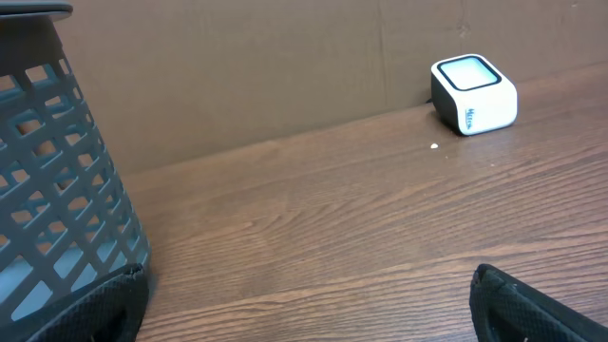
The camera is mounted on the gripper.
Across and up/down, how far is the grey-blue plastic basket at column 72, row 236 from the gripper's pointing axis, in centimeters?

Left by 17 centimeters and down by 7 centimeters

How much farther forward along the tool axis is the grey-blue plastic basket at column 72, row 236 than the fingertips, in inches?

4 inches

